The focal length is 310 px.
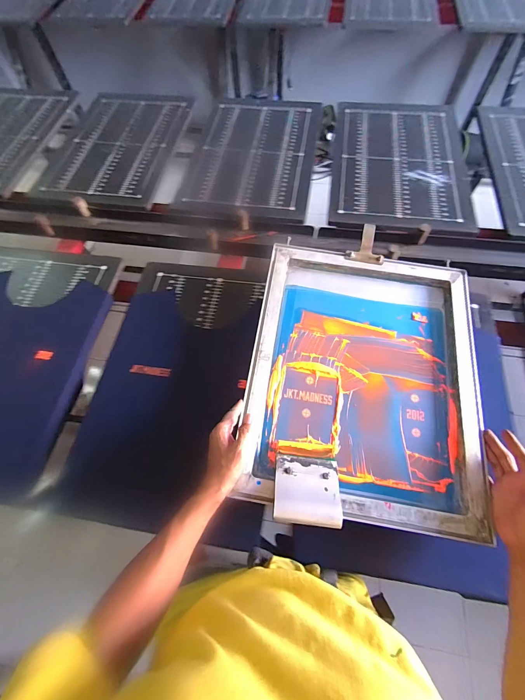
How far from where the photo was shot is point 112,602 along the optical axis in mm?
373

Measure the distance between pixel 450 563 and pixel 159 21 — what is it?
2150mm

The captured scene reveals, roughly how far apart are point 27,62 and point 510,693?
295.1 cm

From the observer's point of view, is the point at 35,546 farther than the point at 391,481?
Yes

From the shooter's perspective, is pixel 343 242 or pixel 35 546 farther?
pixel 35 546

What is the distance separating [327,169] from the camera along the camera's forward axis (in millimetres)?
918

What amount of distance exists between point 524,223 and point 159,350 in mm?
954

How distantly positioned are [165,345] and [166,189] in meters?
0.530

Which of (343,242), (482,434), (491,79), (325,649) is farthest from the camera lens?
(491,79)

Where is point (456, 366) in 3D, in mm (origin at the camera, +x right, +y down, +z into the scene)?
(364, 32, 574)

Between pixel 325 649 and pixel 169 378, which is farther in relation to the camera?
pixel 169 378

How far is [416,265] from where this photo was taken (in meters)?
0.653

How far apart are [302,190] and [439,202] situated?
1.243 feet

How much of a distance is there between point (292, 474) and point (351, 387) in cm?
19.7

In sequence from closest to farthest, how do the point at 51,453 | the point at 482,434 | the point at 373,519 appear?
the point at 373,519 → the point at 482,434 → the point at 51,453

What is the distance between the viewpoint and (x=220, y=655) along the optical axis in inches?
10.54

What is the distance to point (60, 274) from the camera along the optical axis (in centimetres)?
79.4

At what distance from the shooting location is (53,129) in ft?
3.601

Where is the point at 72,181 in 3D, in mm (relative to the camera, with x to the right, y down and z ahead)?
(-583, -516, 940)

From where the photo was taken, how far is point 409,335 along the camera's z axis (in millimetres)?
625

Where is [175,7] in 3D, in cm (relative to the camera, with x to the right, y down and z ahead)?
(-38.7, -152.7, 136.5)

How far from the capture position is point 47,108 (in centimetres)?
112.9

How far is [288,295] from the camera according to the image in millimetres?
652
